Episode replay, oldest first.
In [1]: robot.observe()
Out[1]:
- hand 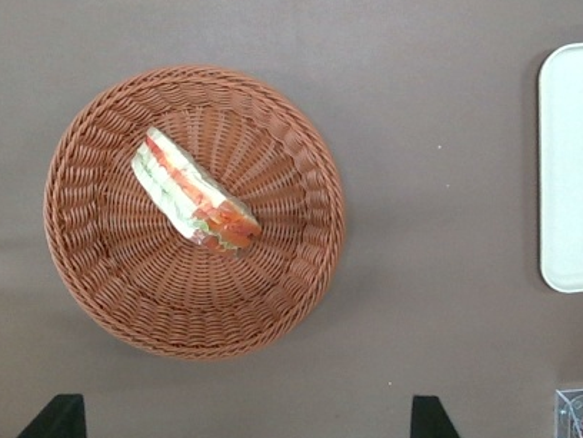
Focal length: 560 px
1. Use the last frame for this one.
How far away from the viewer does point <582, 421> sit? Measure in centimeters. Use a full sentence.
The estimated depth of point <582, 421> from the camera is 62.0 cm.
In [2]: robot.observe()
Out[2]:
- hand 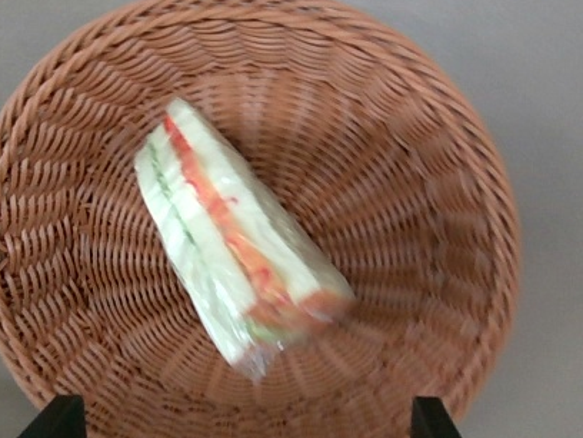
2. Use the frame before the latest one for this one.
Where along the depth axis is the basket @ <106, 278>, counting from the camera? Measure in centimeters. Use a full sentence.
The camera is separated from the basket @ <106, 278> by 58.2 cm.
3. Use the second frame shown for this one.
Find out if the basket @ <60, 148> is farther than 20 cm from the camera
Yes.
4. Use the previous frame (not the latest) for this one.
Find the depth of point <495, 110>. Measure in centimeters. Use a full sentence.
The image puts point <495, 110> at a depth of 57.9 cm.
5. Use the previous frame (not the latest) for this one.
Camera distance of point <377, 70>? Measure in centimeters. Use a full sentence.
The depth of point <377, 70> is 56.9 cm.
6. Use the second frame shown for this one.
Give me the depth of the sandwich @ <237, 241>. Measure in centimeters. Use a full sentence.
The range from the camera to the sandwich @ <237, 241> is 23.9 cm.
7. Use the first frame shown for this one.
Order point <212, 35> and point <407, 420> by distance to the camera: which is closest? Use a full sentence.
Looking at point <212, 35> and point <407, 420>, what sits nearer the lens is point <212, 35>.
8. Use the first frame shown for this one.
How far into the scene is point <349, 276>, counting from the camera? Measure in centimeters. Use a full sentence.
From the lens, point <349, 276> is about 61.2 cm away.
